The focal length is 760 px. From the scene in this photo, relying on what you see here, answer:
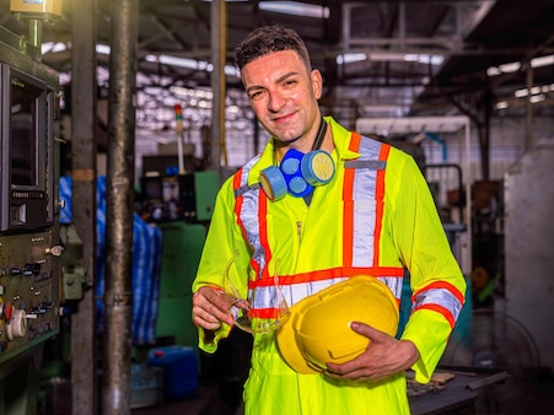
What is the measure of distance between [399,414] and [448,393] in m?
1.57

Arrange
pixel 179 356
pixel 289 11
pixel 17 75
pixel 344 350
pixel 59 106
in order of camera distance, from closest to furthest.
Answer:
pixel 344 350
pixel 17 75
pixel 59 106
pixel 179 356
pixel 289 11

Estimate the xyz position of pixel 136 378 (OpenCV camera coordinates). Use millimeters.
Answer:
(-1034, 1266, 5604)

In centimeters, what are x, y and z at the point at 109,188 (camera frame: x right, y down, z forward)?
(-69, -8, 311)

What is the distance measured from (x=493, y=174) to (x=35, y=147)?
71.0ft

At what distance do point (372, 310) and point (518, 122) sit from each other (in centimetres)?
2242

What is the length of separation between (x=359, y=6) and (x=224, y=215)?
10777mm

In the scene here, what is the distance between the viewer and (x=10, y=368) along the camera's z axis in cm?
267

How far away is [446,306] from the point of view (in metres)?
1.66

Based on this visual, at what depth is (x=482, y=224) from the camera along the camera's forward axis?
31.9ft

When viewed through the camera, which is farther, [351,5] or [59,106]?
[351,5]

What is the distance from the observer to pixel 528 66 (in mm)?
11428

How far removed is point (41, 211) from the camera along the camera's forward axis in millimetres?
2537

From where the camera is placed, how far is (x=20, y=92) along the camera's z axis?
102 inches

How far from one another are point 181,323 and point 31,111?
13.0ft

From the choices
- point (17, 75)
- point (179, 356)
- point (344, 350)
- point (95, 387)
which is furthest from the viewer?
point (179, 356)

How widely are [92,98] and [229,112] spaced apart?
18609 mm

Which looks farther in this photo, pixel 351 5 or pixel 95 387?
pixel 351 5

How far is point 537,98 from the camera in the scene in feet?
61.9

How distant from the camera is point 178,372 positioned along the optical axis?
583 cm

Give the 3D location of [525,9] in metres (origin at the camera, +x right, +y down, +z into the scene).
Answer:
(3.06, -2.45, 9.58)

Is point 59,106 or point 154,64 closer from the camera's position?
point 59,106

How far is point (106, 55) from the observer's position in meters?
13.4
